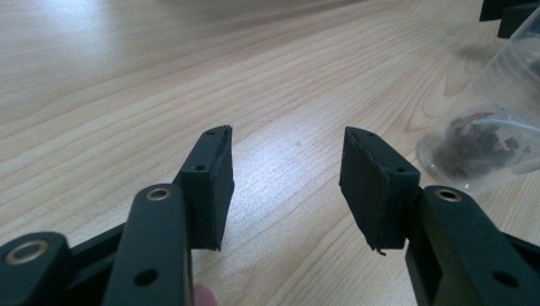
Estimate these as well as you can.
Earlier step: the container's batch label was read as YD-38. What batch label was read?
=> YD-38
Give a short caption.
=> Open gripper above a wooden surface
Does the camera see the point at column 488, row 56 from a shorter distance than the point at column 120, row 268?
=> No.
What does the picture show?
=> A black two-jaw gripper is open over a light wood-grain surface, with a clear plastic container holding dark bits at the right.
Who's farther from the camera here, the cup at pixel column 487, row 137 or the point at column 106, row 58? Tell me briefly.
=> The point at column 106, row 58 sits farther back.
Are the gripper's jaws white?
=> No, they're black.
